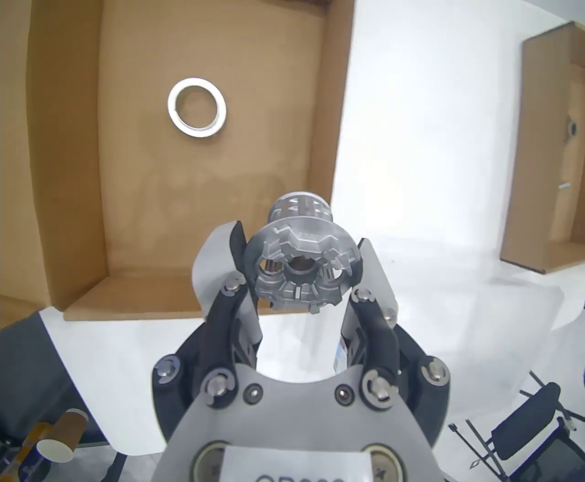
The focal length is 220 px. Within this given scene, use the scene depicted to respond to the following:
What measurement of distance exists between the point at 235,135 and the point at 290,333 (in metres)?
0.25

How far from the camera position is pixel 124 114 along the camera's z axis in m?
0.20

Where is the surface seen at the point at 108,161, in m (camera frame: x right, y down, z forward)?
(-0.173, -0.079, 0.204)

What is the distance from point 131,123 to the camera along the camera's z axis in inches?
7.89

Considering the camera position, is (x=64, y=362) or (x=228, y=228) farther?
(x=64, y=362)

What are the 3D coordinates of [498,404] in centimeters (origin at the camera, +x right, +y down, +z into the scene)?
(50.5, 38.7, 46.6)

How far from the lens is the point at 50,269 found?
0.16m

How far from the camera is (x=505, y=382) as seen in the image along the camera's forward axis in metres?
0.44

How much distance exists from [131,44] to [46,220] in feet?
0.56

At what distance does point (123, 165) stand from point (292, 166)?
0.557 ft

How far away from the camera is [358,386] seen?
61mm

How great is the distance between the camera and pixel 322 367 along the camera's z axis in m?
0.32

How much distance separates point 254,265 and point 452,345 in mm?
424

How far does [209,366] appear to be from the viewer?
0.07m

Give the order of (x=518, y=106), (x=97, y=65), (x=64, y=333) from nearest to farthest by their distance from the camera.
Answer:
(x=97, y=65) → (x=64, y=333) → (x=518, y=106)

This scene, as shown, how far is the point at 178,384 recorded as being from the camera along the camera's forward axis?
67mm

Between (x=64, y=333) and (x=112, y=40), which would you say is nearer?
(x=112, y=40)

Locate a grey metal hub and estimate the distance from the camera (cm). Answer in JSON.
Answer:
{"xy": [295, 268], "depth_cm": 12.5}
